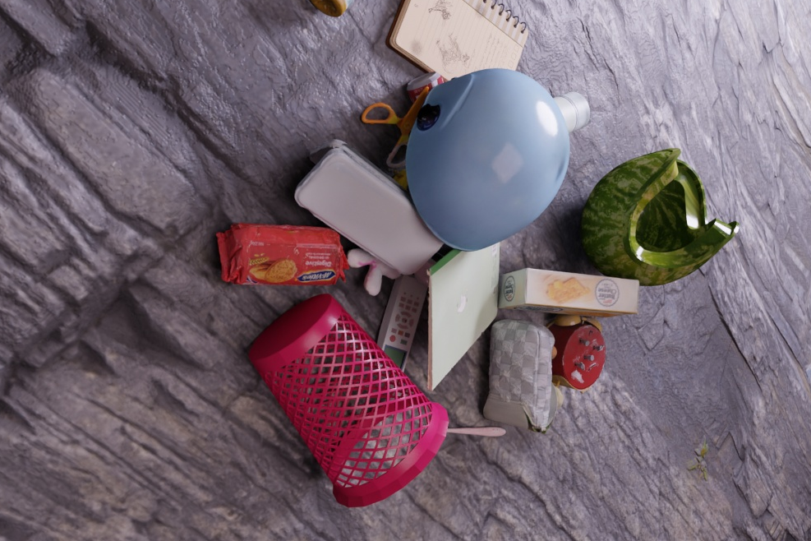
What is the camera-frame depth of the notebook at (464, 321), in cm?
109.4
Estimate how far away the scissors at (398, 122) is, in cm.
106.8
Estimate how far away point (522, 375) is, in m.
1.161
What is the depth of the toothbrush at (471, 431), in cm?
120.3
